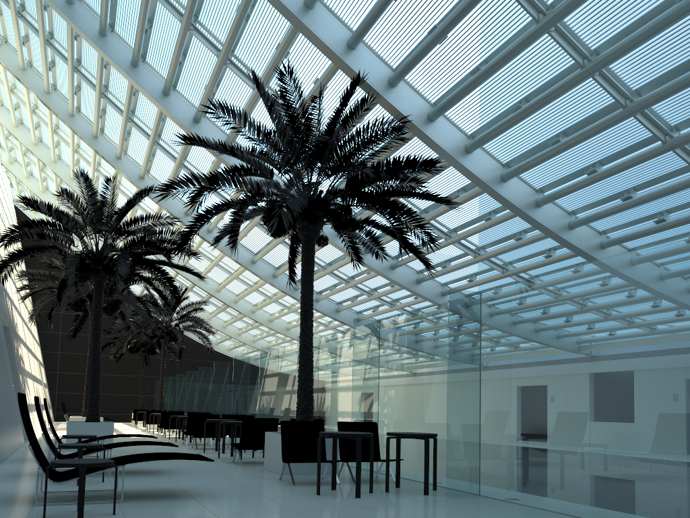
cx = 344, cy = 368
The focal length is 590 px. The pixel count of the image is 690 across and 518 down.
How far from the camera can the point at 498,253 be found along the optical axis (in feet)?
47.3

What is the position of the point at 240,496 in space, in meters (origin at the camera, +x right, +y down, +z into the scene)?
(-1.24, 1.52, 6.98)

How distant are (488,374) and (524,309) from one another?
1.00 m

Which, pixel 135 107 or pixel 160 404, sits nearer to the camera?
pixel 135 107

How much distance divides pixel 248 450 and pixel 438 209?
7420mm

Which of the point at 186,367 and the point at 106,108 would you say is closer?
the point at 106,108

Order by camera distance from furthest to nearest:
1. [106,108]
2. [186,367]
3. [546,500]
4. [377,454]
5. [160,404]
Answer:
[186,367] → [160,404] → [106,108] → [377,454] → [546,500]

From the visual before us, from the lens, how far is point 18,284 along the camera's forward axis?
2503cm

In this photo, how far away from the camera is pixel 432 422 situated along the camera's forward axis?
864 cm

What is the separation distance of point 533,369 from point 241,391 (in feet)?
40.5

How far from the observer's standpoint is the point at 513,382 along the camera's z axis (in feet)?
23.2

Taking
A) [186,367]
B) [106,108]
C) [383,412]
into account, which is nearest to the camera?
[383,412]

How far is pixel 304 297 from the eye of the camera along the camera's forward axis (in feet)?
34.0

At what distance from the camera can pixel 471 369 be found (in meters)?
7.62

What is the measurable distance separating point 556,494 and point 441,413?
93.4 inches

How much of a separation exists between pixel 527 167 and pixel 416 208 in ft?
12.8

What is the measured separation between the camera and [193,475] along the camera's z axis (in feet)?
29.8

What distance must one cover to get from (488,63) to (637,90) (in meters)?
2.32

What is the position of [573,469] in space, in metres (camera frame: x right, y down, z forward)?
(2.40, 1.06, 6.17)

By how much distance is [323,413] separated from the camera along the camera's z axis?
1246 centimetres

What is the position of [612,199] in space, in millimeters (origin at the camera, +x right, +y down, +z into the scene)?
(5284, -3342, 11620)

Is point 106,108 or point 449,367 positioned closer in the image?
point 449,367

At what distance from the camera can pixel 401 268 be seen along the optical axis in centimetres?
1767
